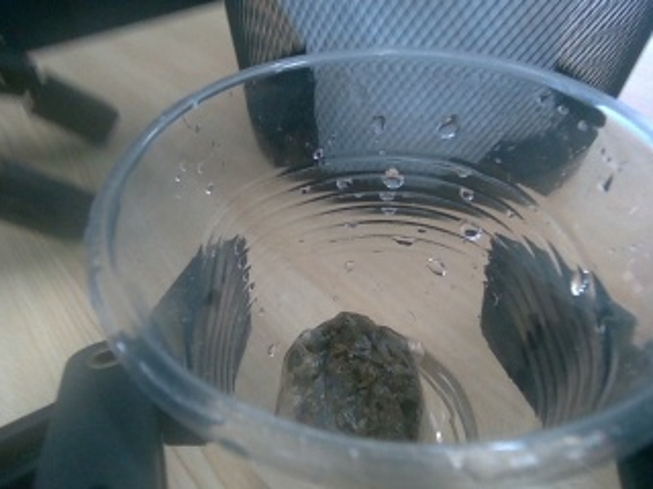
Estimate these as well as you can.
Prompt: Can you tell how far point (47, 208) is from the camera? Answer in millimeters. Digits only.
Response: 182

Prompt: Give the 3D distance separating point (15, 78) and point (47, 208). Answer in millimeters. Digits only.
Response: 83

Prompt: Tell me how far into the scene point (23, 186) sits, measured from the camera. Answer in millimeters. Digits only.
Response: 172

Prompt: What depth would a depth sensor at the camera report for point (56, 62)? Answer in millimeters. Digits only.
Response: 353

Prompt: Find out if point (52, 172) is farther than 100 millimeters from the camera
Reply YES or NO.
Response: YES

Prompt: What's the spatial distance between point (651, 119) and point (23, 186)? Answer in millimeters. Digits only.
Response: 318

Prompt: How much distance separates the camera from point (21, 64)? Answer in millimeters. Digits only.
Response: 219

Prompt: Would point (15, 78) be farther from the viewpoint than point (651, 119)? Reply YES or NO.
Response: NO

